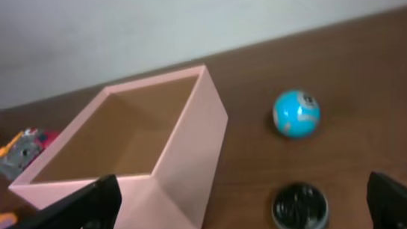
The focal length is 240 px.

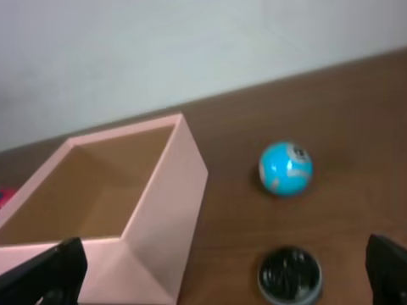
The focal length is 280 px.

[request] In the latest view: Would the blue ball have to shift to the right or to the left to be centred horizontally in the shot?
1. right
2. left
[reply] 2. left
